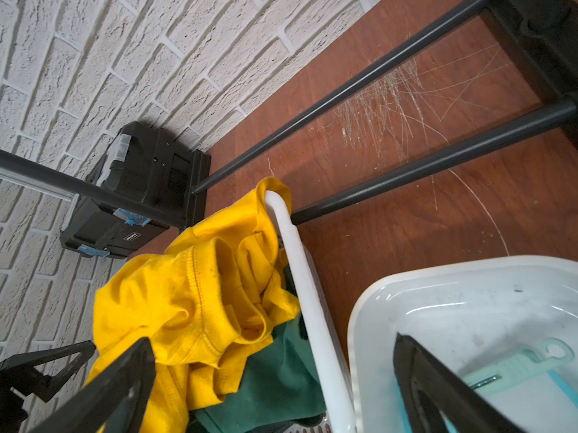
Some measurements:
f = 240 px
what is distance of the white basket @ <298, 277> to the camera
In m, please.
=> Around 0.202 metres
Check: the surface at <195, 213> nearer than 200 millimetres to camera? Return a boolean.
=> False
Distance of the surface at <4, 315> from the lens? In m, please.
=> Around 0.574 metres
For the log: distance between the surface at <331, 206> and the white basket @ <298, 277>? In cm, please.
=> Around 12.2 centimetres
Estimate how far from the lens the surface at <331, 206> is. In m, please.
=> Around 0.299 metres
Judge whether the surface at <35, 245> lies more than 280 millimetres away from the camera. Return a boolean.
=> True
